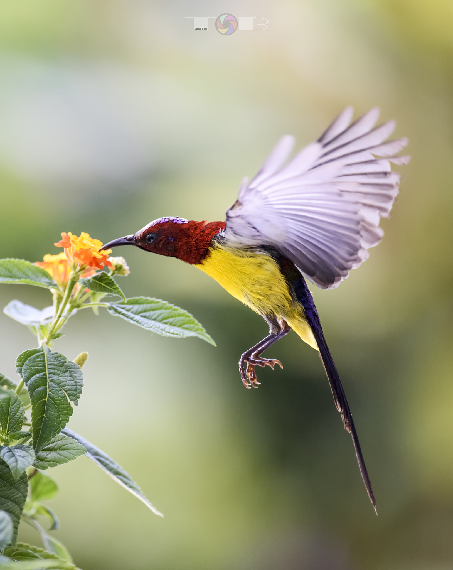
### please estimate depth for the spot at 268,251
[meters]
0.247 meters

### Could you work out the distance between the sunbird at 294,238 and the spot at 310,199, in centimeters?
1.7 centimeters

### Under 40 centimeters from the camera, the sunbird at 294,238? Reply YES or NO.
YES

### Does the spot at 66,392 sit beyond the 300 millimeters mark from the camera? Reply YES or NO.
NO

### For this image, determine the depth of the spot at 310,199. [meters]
0.225 meters

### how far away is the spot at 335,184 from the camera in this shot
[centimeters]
22.4 centimeters

